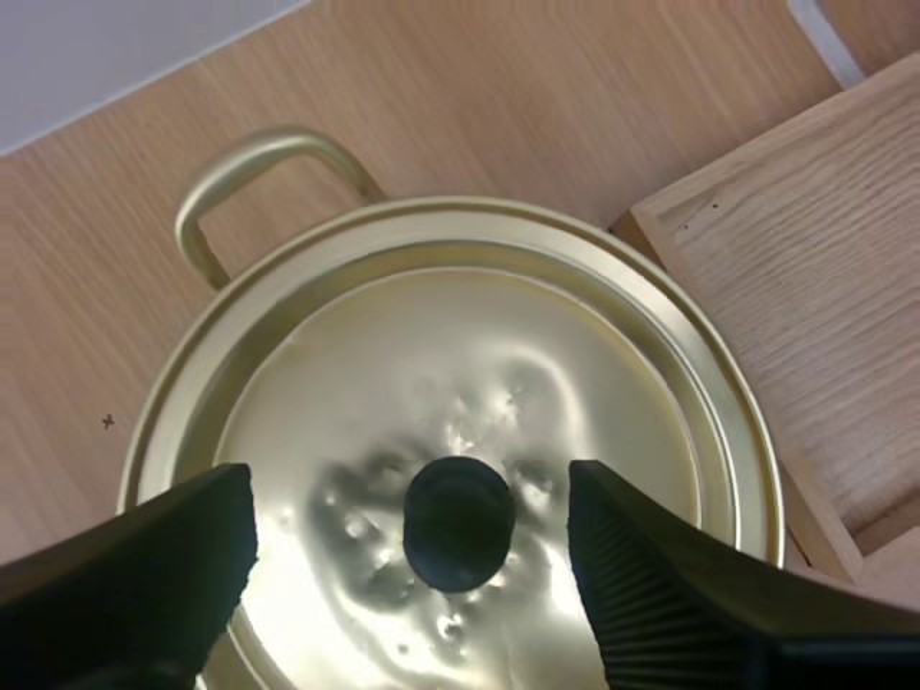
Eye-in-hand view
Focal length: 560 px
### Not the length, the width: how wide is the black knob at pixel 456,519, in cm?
2.5

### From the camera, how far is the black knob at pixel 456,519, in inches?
4.8

